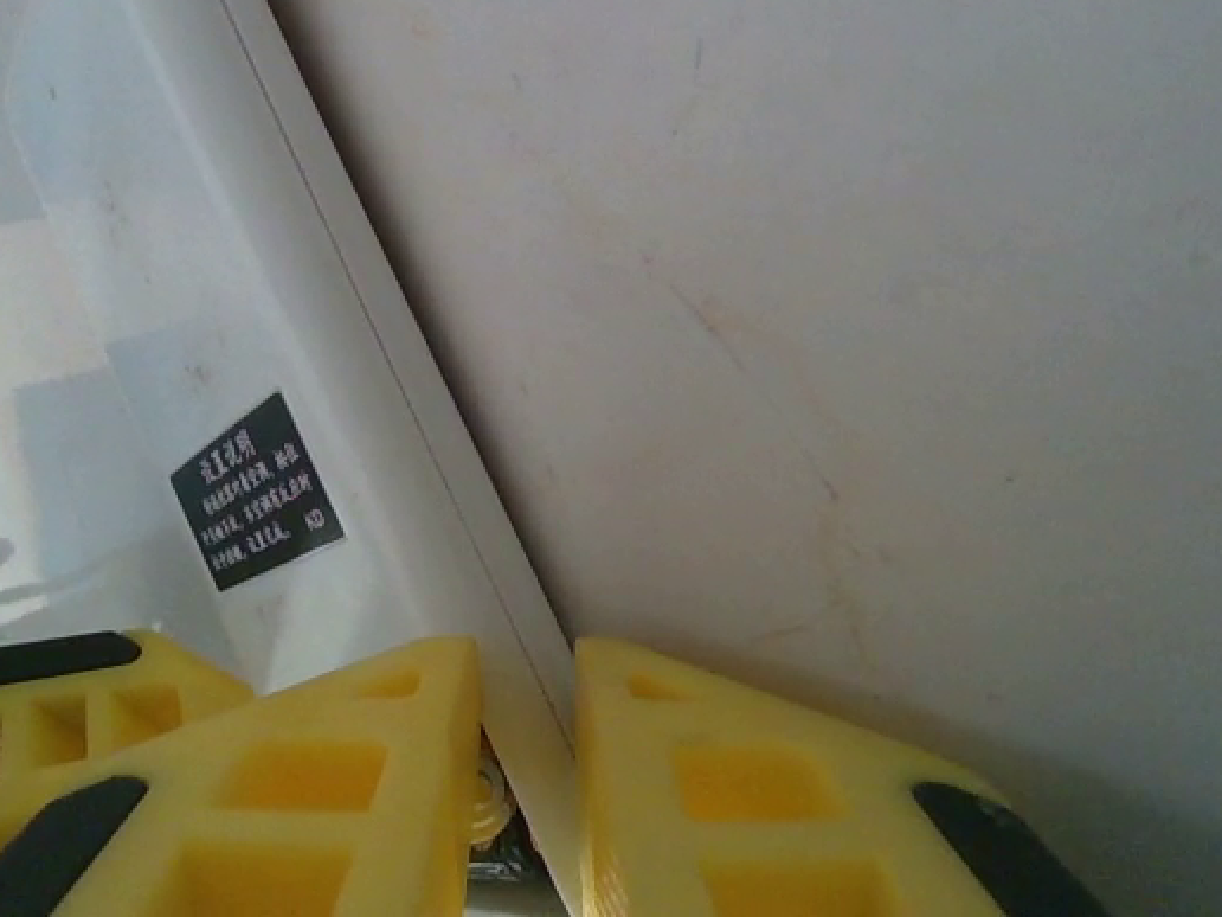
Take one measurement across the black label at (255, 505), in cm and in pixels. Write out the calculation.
True size ~ 1.7 cm
Opposite edges: (223, 434), (282, 563)
Size in the image = sqrt((282 - 223)**2 + (563 - 434)**2) = 142 px
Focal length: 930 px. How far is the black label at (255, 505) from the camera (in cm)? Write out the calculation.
Depth = focal length * true size / size in the image = 930 * 1.7 / 142 = 11.1 cm
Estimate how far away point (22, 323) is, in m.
0.224
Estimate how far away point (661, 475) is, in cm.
8.8
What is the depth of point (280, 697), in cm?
7.6
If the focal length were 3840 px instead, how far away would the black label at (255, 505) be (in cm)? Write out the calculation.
Depth = focal length * true size / size in the image = 3840 * 1.7 / 142 = 46.0 cm
